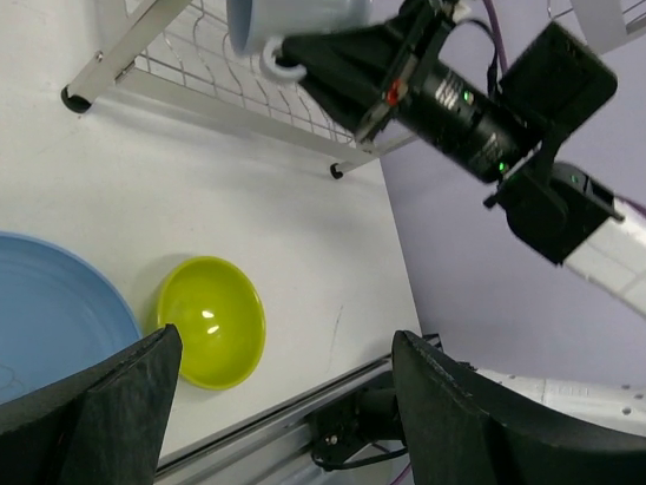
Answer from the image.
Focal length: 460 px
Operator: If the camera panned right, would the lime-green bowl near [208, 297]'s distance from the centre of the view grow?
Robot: yes
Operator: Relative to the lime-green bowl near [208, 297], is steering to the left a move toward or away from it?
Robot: toward
